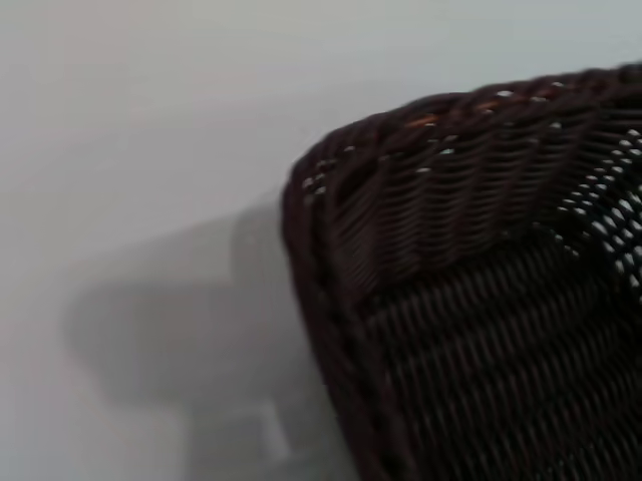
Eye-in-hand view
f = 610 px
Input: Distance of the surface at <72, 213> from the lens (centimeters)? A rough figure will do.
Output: 31
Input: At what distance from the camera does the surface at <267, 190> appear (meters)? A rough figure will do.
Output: 0.33
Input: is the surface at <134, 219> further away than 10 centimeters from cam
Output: Yes.
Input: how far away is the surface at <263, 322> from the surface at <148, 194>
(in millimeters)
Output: 90
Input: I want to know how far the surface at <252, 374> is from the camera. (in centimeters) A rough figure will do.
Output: 29
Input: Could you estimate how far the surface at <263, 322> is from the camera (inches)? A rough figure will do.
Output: 12
